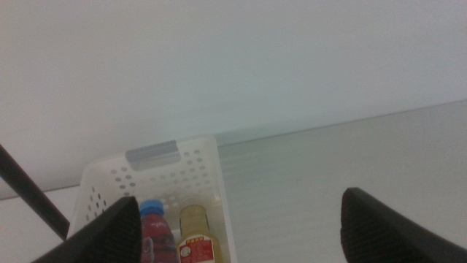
- Determine the lateral and vertical displacement of the end effector required to align it with the blue-capped bottle located at (155, 230) in the gripper frame. In cm, please.
= 9.8 left, then 18.6 down
- what's the in-plane offset to the yellowish tea bottle located at (195, 234) from the tool tip's line
In cm, please.
= 5.3 left, then 21.3 down
- Checking: how far is the yellowish tea bottle located at (195, 234) from my camera right now in cm? Just the number.
= 44.0
- the depth at the blue-capped bottle located at (155, 230) in cm? Just the number.
= 40.6
